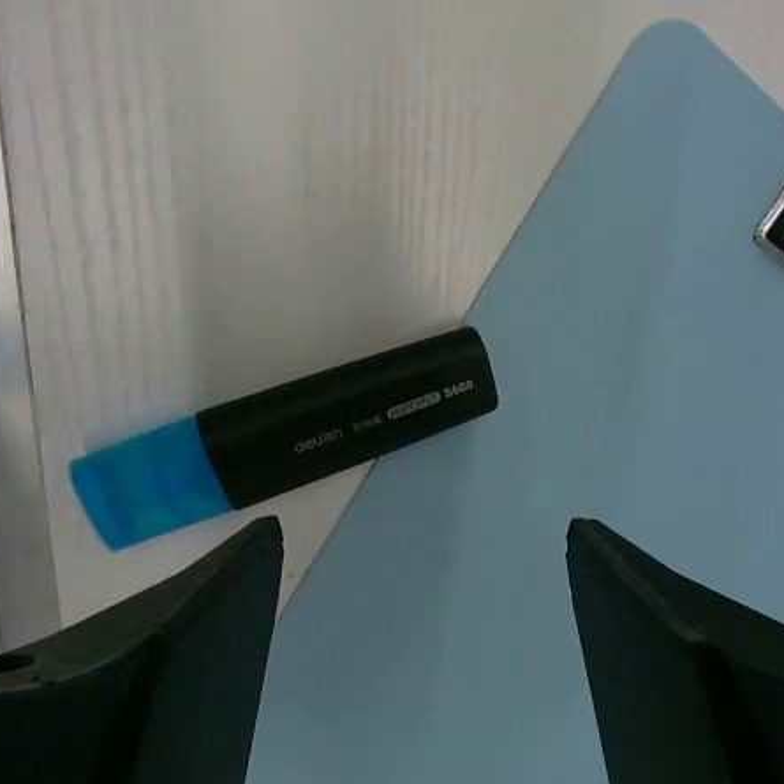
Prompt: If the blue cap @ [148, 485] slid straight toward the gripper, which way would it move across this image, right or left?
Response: Right

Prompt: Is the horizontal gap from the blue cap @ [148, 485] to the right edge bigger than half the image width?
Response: Yes

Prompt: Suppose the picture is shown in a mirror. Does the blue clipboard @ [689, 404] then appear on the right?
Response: No

